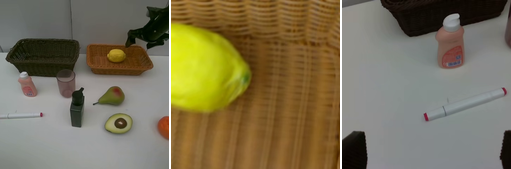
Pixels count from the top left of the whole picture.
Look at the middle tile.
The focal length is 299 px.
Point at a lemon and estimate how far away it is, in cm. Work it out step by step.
Pixel: (186, 67)
Edge pixels: (177, 107), (198, 28)
Apparent size = √((198 - 177)² + (107 - 28)²) = 82 px
Actual size ≈ 5.5 cm
Distance = focal length × actual size / apparent size = 299 × 5.5 / 82 = 20.1 cm
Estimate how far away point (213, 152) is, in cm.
23.5
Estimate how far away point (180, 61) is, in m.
0.193
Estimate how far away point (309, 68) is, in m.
0.240
